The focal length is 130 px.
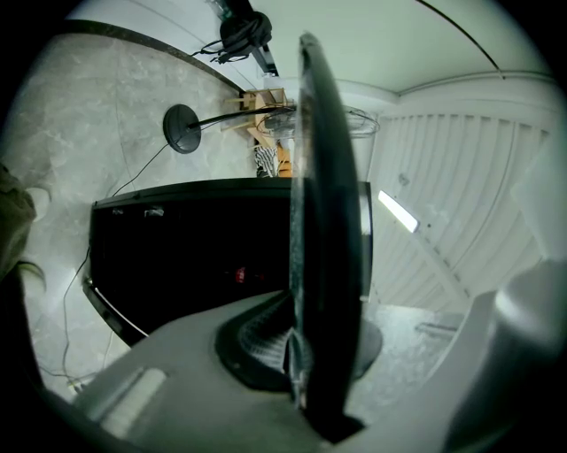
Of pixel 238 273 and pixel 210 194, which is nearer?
pixel 210 194

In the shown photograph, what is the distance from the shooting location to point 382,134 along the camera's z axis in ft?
8.484

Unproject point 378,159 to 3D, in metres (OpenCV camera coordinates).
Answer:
(2.428, -1.762, 2.959)

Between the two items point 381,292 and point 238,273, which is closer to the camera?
point 238,273

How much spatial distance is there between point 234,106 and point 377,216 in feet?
13.015

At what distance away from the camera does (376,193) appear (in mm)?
3269

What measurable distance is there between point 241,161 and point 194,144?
1140mm

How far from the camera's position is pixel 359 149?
3004mm

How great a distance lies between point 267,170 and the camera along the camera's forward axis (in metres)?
2.766

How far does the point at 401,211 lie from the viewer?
1824 millimetres

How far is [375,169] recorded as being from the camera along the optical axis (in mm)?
3112

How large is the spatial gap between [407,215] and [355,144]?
91.95 inches

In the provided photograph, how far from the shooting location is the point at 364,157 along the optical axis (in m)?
3.071

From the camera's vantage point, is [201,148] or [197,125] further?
[201,148]

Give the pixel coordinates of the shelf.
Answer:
[323, 222]

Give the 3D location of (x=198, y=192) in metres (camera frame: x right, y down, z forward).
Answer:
(-0.163, -0.061, 0.215)

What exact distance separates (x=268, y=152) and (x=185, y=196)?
274.7 centimetres

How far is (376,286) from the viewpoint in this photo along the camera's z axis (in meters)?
3.044
